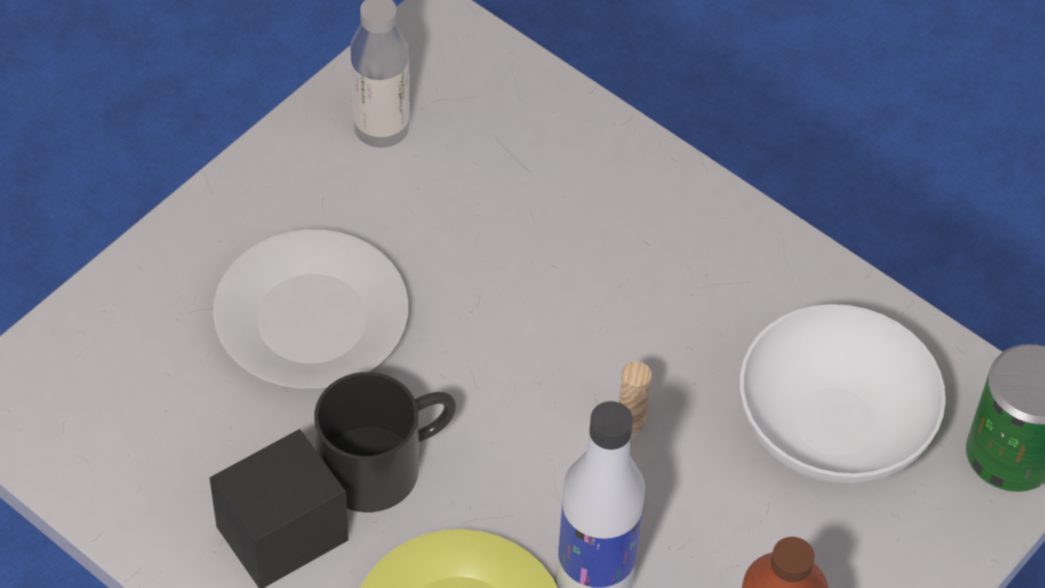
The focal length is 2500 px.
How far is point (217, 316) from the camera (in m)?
2.056
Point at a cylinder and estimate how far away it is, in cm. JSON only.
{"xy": [636, 392], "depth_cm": 197.5}
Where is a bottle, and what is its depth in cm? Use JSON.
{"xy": [380, 76], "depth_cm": 211.0}
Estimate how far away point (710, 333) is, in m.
2.084
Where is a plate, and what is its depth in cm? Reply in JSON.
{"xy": [310, 308], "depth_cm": 208.2}
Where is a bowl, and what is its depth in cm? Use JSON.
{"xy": [841, 393], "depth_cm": 204.8}
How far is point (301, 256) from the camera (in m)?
2.104
